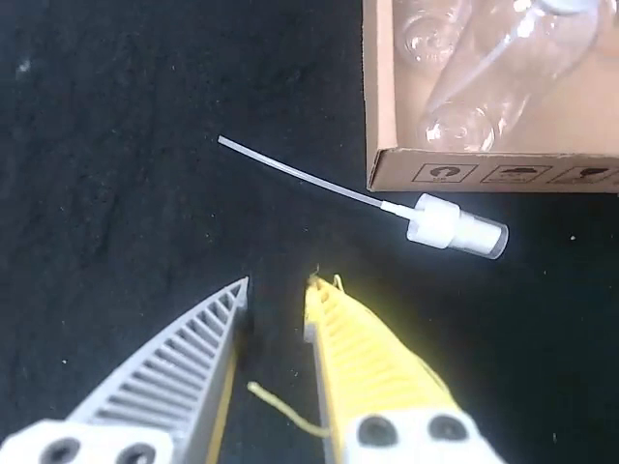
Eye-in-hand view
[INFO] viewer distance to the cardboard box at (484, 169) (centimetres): 19.2
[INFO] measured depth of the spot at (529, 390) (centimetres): 20.0
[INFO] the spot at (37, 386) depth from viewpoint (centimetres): 21.4
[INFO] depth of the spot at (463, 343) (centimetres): 20.7
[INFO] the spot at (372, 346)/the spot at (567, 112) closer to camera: spot at (372, 346)
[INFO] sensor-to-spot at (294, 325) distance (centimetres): 21.4
